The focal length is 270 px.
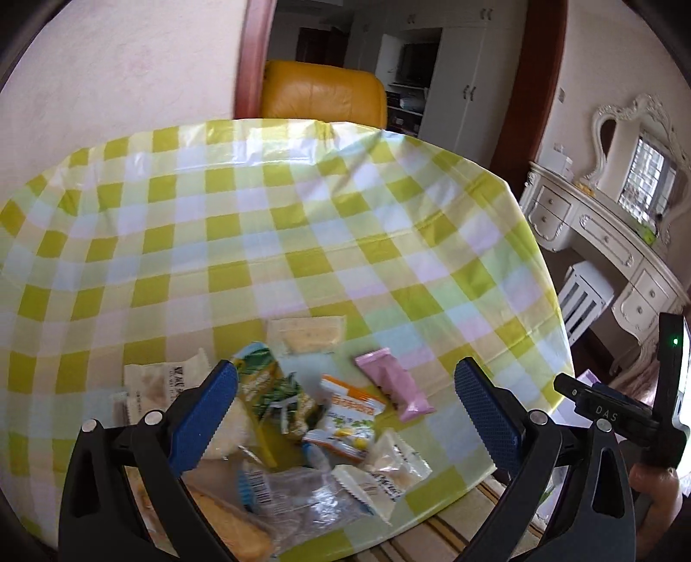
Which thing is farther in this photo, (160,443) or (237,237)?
(237,237)

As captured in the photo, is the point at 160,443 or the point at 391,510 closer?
the point at 160,443

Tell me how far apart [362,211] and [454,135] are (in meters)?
1.85

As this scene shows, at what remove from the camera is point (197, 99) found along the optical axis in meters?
0.47

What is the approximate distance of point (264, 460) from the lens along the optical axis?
0.521 feet

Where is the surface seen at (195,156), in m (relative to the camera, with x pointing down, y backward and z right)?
(-0.249, -0.403, -0.287)

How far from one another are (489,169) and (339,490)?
180.7 cm

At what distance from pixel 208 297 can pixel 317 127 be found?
1.372 ft

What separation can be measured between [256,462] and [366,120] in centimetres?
154.8

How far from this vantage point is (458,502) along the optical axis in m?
0.17

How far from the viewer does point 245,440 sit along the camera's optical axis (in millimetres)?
164

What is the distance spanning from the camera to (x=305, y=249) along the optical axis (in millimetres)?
390

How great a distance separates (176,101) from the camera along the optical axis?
44.7 cm

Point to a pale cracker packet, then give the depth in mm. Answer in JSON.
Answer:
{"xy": [309, 335], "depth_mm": 261}

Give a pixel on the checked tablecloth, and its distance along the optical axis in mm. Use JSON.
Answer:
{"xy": [302, 242], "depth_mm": 401}

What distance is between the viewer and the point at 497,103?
1297 millimetres

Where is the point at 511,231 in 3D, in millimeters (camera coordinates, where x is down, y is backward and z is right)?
(-88, -356, 260)

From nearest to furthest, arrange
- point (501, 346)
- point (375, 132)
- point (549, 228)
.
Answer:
1. point (501, 346)
2. point (375, 132)
3. point (549, 228)

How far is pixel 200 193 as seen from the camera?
0.40 m

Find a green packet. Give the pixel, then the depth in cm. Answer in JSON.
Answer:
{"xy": [270, 389], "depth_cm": 17.6}

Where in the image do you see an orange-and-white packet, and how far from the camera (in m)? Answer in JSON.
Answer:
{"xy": [348, 417], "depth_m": 0.190}

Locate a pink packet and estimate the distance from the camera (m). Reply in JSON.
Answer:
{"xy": [395, 385], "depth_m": 0.228}
